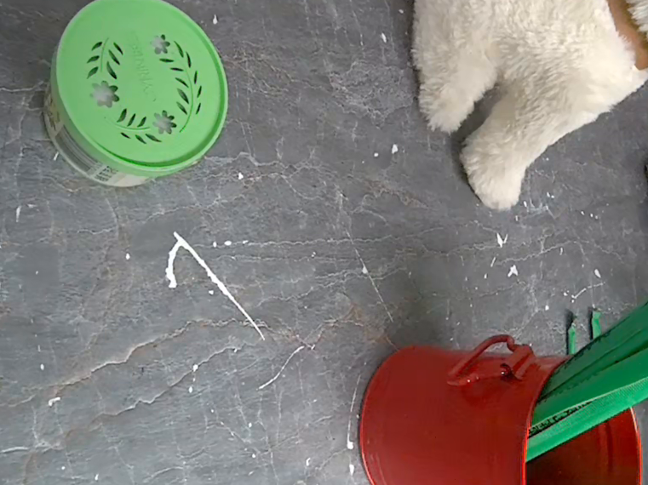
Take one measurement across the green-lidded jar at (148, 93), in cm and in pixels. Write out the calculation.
Physical span ≈ 6.6 cm
Edge pixels: (52, 74), (226, 110)
Span in pixels = √((226 - 52)² + (110 - 74)²) = 178 px
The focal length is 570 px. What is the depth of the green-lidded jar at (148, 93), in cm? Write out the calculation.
Depth = focal length × physical span / span in pixels = 570 × 6.6 / 178 = 21.1 cm
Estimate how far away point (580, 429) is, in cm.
24.6
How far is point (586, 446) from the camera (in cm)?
30.1
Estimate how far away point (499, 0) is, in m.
0.327
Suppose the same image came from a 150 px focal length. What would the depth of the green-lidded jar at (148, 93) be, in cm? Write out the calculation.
Depth = focal length × physical span / span in pixels = 150 × 6.6 / 178 = 5.6 cm
